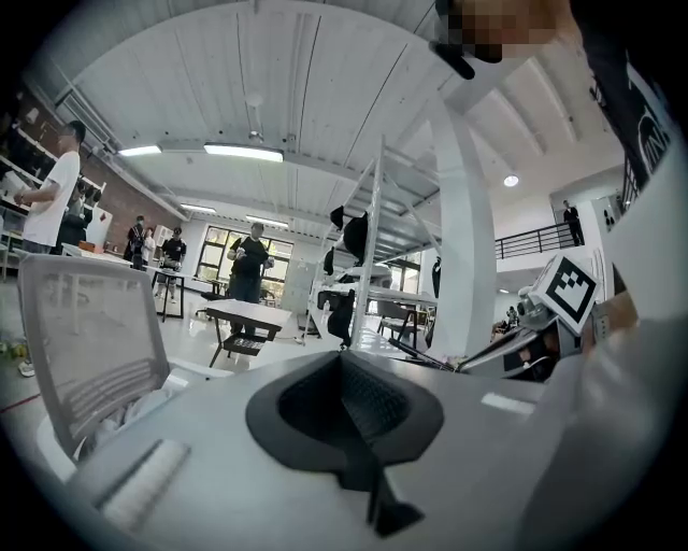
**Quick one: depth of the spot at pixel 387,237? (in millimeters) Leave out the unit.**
1222

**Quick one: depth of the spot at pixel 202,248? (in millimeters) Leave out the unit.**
4190

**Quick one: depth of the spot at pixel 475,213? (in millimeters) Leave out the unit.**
688

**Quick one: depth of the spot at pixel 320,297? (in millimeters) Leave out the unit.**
2872

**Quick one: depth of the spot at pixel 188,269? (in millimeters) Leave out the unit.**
4012

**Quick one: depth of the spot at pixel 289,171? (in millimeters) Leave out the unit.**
2651

